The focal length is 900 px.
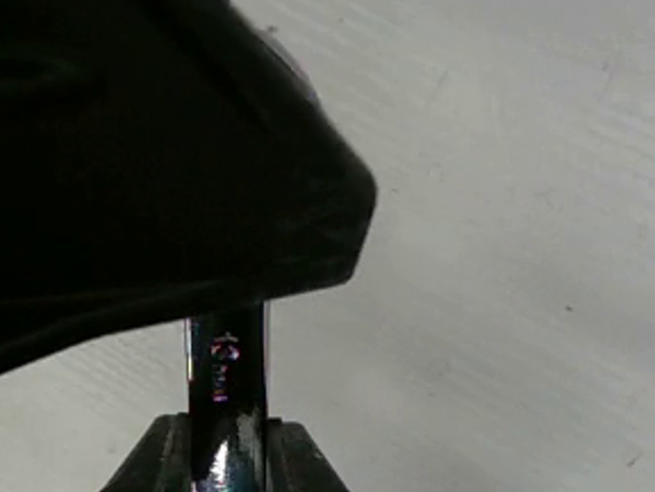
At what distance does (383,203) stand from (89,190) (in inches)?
6.29

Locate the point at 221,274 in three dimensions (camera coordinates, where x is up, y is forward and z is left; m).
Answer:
(-0.003, 0.079, 0.009)

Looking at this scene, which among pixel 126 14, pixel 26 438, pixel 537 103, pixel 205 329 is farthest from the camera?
pixel 26 438

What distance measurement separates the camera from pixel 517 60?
214 mm

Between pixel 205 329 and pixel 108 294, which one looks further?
pixel 205 329

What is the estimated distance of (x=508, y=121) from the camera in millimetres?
217

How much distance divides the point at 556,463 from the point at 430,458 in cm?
3.1

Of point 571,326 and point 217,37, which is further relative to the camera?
point 571,326

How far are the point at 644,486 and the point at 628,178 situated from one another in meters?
0.08

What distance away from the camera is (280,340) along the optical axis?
235 millimetres

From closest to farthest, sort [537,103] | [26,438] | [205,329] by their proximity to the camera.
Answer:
[205,329]
[537,103]
[26,438]

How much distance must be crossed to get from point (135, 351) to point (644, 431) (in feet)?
0.43

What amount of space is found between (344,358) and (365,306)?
0.01 metres

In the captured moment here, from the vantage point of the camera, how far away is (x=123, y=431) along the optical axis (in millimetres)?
246

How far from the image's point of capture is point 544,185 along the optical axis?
21.9 centimetres

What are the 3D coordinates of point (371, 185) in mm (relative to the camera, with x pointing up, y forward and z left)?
(5, 83, -4)

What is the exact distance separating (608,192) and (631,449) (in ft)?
0.21

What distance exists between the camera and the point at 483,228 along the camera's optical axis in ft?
0.73

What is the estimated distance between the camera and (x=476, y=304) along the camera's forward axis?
226mm

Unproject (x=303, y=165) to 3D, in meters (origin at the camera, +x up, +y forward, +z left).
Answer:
(0.007, 0.076, 0.002)

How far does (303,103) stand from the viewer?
7.3 centimetres

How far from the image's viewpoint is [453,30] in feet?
0.70

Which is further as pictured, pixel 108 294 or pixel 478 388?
pixel 478 388
